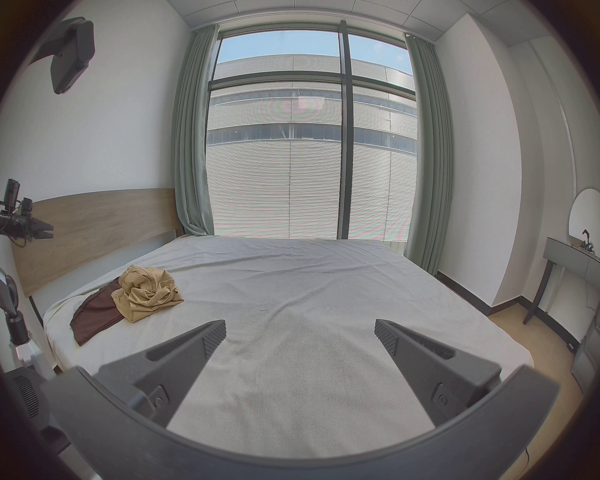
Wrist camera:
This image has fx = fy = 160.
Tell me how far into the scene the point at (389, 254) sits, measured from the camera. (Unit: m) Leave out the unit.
1.087

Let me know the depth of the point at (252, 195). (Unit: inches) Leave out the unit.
58.4

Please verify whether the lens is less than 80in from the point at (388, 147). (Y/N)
Y

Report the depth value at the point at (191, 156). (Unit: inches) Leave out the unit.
48.4

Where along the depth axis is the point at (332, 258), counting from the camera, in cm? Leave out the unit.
100.8

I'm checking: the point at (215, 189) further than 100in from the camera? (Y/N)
N

